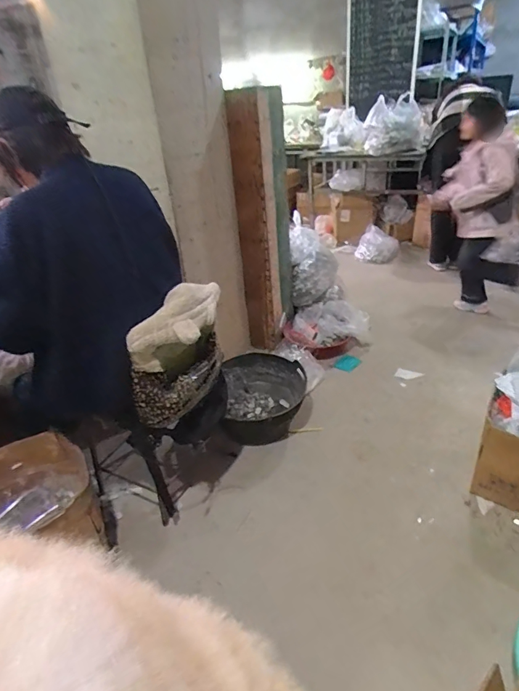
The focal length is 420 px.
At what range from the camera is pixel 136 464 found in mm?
1590

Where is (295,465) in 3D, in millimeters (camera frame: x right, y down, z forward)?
(133, 441, 1557)

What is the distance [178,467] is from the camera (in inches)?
57.08

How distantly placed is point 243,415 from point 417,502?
2.363ft

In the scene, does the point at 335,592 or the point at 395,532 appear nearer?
the point at 335,592

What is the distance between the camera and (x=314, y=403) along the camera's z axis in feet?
6.027

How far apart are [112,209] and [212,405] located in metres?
0.640

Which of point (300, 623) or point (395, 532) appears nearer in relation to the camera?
point (300, 623)

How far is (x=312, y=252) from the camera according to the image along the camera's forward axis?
2.367 meters

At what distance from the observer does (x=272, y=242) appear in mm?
1996

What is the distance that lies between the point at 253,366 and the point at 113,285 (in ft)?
2.655

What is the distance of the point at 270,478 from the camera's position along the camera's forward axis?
151.9 centimetres

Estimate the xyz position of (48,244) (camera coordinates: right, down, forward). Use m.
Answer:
(-0.549, -0.262, 1.099)

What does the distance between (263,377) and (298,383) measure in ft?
0.507

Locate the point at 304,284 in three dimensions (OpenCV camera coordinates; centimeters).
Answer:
(24.3, -33.4, 230.0)

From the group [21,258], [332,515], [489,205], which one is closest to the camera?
[21,258]

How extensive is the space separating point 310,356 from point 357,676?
1.239 m

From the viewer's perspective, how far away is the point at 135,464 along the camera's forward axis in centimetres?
159.0

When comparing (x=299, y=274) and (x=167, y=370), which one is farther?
(x=299, y=274)

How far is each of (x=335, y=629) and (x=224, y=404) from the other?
0.677 meters

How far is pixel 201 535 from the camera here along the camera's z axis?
1350mm

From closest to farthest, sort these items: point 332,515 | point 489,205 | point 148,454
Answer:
point 148,454
point 332,515
point 489,205

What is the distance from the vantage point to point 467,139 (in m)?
2.181
